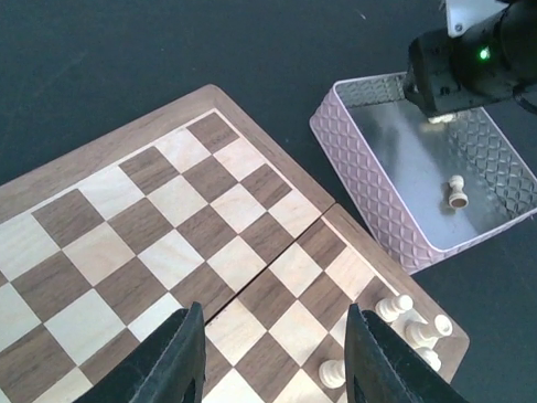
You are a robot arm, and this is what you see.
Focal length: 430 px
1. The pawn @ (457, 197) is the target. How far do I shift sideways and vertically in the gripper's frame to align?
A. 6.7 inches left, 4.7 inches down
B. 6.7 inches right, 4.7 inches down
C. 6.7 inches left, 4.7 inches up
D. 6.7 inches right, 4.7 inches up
B
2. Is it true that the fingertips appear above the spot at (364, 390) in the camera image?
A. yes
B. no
A
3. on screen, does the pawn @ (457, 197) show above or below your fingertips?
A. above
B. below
A
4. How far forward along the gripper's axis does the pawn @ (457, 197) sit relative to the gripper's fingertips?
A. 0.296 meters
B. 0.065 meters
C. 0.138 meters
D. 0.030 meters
A
